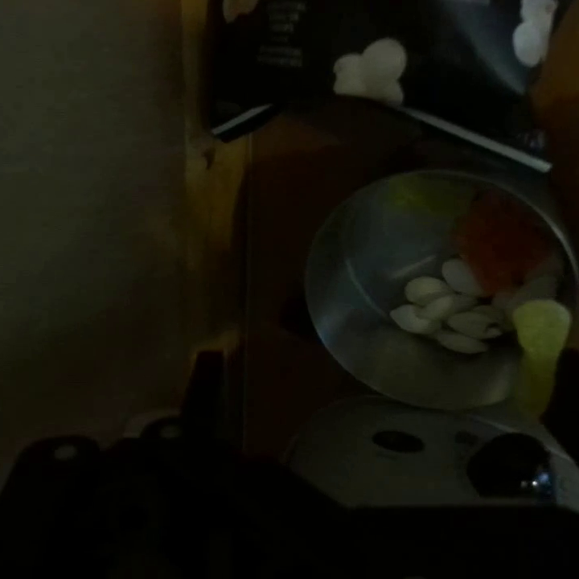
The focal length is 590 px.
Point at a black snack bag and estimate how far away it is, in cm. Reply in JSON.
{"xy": [436, 57], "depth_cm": 14.7}
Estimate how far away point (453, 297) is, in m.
0.217
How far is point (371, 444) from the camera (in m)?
0.188
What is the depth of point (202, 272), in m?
0.239
